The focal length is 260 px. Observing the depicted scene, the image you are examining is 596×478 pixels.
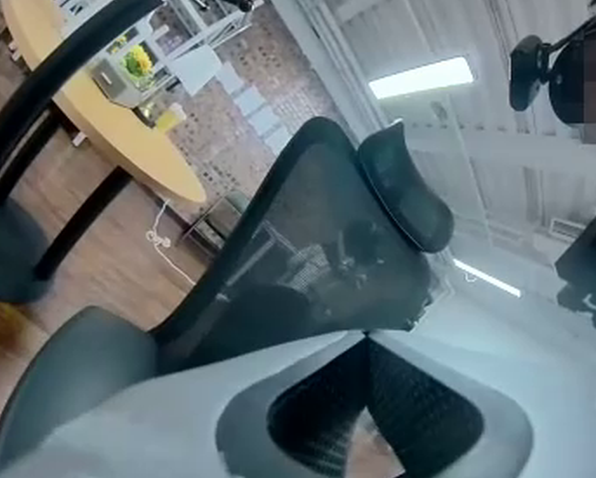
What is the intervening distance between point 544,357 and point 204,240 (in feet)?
15.14

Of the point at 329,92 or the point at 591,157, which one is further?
the point at 329,92

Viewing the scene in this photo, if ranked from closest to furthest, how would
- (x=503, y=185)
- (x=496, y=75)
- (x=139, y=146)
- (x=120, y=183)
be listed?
(x=139, y=146) → (x=120, y=183) → (x=496, y=75) → (x=503, y=185)

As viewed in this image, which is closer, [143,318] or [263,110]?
[143,318]

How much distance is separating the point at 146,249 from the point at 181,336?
5.311 ft

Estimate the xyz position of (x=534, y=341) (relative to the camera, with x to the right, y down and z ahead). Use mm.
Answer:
(3310, 1678, 2824)

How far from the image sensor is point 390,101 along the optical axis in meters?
2.62

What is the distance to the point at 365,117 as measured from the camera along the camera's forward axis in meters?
2.68

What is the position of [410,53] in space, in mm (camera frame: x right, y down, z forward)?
(946, -1641, 1799)

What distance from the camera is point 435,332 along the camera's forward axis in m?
3.72

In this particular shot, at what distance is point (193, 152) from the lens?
2379mm

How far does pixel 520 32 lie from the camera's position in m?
0.99

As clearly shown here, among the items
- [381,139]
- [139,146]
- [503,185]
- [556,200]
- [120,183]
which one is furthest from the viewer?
[503,185]

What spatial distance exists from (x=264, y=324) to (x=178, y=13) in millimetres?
2701

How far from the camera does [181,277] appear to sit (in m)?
1.90

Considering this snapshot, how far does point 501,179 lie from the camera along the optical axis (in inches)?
83.09

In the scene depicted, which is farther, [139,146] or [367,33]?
[367,33]

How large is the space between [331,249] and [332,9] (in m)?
2.80

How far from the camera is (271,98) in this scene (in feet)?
7.94

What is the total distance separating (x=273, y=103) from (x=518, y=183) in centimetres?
261.5

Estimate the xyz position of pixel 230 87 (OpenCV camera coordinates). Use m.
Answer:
(-0.699, -1.406, 2.266)

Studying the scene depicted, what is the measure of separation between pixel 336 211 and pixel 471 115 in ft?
7.62

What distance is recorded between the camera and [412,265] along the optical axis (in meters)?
0.59
